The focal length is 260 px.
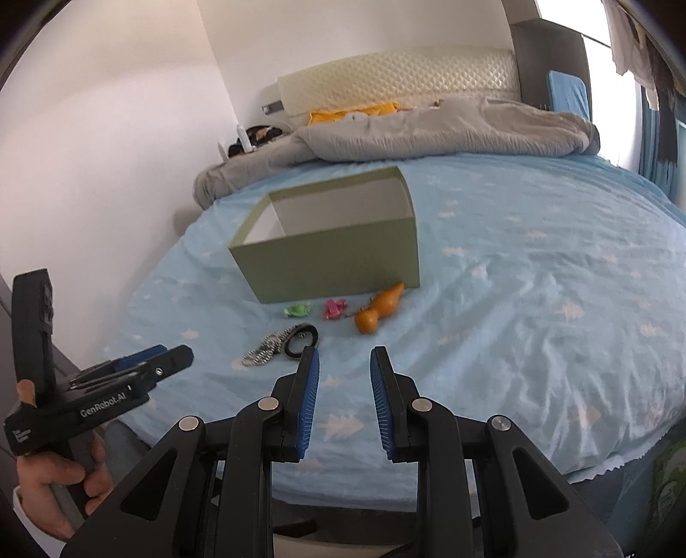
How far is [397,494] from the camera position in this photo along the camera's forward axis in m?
0.170

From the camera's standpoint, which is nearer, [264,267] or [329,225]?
[264,267]

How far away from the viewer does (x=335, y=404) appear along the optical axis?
9.40 inches

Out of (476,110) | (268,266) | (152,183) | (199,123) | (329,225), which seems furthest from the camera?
(199,123)

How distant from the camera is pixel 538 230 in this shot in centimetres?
35.1

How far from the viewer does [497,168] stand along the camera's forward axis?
0.557m

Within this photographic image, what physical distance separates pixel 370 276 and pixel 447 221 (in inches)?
8.16

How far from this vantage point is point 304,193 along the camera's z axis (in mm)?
439

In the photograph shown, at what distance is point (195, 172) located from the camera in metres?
1.357

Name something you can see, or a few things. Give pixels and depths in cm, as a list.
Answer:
- box (335, 253): 31.3 cm
- gourd charm (380, 309): 30.1 cm

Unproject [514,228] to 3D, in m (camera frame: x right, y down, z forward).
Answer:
(0.298, -0.098, 0.371)

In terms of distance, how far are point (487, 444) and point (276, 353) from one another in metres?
0.279

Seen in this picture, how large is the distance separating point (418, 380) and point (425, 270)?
17.0 cm

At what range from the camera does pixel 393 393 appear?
0.082 meters

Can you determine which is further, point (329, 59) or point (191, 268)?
point (329, 59)

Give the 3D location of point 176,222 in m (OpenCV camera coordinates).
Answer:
(-0.909, -0.355, 1.227)

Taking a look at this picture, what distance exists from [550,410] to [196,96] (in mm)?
2144

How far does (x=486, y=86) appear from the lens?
3.921 feet
